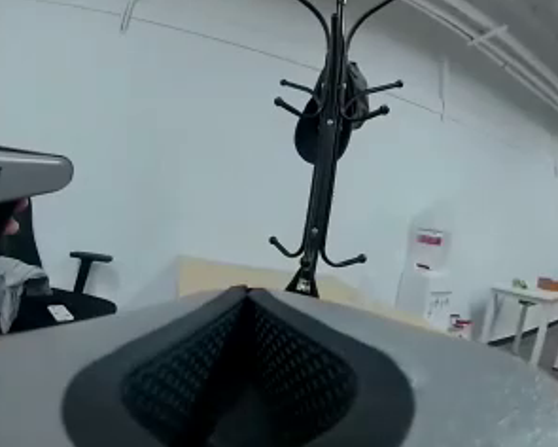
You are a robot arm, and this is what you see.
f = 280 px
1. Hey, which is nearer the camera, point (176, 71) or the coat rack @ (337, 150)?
The coat rack @ (337, 150) is nearer.
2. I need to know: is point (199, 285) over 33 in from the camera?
Yes.
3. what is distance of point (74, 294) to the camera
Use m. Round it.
It's 1.29 m away.
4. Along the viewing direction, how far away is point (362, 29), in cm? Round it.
The depth is 181 cm.
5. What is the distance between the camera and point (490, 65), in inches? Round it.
Point (490, 65) sits about 92 in away.
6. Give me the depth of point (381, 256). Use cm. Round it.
Maybe 202 cm.
